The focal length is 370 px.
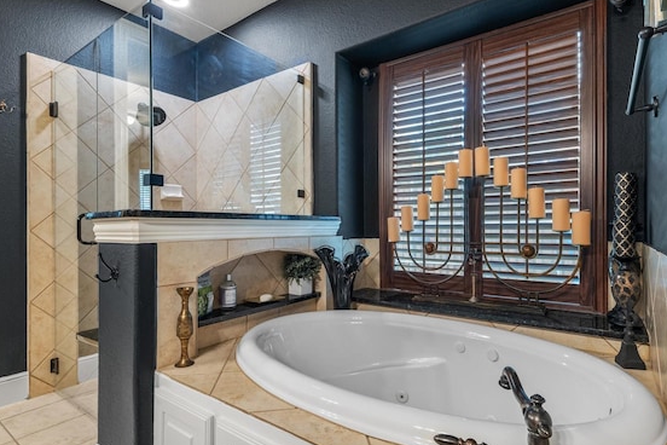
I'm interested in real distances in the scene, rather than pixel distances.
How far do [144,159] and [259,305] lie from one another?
95 cm

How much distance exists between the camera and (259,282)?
213cm

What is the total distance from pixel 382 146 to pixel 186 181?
1511 mm

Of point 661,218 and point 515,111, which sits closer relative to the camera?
point 661,218

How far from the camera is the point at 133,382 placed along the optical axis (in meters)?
1.40

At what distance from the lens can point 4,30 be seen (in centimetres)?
227

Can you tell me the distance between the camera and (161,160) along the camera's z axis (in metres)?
2.49

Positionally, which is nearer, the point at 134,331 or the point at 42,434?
the point at 134,331

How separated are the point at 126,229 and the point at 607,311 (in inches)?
82.8

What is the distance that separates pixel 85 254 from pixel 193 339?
1248mm

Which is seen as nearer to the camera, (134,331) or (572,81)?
(134,331)

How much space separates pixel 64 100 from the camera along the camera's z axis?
7.94 feet

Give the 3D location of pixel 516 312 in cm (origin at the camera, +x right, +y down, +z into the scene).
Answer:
(89, 44, 171)

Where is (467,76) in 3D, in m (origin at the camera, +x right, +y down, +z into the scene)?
(0.76, -0.82, 2.04)

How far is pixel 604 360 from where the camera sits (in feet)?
3.98

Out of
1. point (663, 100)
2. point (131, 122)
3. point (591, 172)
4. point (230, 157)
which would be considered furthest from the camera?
point (230, 157)

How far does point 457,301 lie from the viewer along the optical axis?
1964 millimetres

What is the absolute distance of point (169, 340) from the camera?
1489 mm

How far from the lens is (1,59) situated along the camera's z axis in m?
2.26

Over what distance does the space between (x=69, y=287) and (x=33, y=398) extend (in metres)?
0.69

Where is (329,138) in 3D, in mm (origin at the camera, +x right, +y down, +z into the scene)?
(-21, -526, 2302)

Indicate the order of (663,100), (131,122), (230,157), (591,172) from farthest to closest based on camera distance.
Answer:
(230,157), (131,122), (591,172), (663,100)

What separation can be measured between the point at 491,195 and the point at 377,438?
4.77 feet
